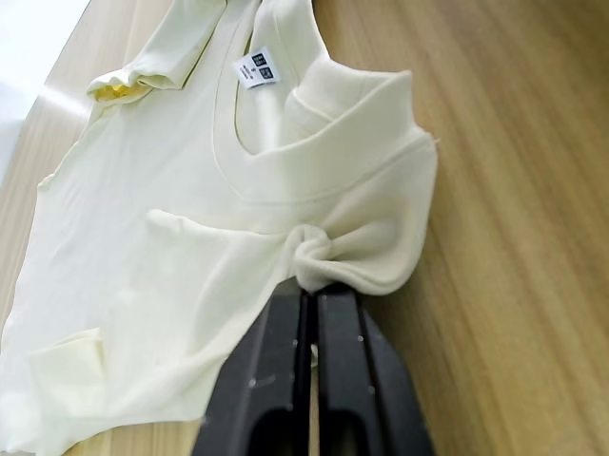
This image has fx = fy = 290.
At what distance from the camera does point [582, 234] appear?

3.1 inches.

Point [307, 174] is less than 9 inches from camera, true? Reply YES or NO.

YES.

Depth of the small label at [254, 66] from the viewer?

6.1 inches.

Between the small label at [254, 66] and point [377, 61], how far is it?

2.5 inches.

